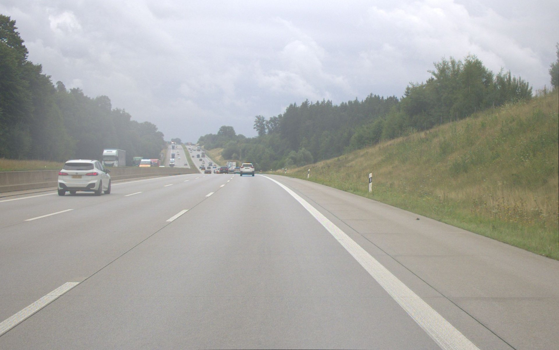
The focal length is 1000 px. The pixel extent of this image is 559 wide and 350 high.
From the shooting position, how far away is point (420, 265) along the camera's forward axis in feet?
47.9

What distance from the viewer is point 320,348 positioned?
8.06 metres

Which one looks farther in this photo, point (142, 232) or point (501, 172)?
point (501, 172)

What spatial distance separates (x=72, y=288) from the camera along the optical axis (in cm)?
1172

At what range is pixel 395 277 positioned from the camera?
13133 mm

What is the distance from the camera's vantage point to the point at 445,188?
4838cm

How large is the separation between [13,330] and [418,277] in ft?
19.2

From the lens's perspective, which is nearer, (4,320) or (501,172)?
(4,320)

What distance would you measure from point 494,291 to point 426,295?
0.88 meters

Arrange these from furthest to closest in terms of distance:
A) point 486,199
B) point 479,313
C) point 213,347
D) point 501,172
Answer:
point 501,172 > point 486,199 > point 479,313 > point 213,347

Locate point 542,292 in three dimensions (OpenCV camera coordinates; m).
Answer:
(3.09, 1.41, 11.63)

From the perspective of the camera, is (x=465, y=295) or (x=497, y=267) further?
(x=497, y=267)

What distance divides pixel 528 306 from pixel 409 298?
129 centimetres

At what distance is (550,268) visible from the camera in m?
14.3

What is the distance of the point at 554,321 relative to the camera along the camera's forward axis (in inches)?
376

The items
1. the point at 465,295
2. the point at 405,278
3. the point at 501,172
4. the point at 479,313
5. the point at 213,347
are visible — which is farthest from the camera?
the point at 501,172

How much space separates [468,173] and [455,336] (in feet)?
140

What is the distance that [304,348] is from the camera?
8.02 meters

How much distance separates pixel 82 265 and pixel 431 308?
585cm

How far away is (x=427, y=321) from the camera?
9.57m

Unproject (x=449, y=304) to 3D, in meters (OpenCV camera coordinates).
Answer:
(1.82, 1.39, 10.58)

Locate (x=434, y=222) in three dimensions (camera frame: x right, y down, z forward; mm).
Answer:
(3925, 1258, 24944)

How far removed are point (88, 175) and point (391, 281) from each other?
28.8 metres
